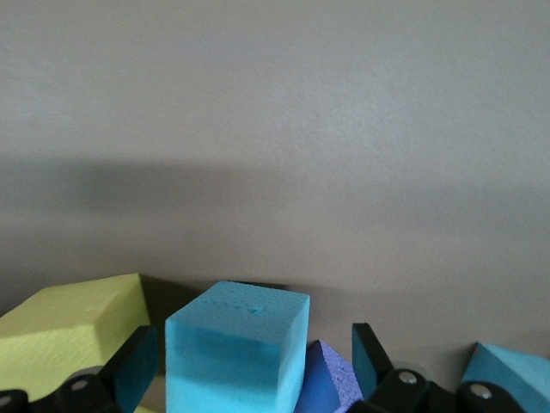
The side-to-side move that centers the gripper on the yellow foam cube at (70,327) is 8.4 centimetres to the left.
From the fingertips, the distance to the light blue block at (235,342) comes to 2.0 centimetres.
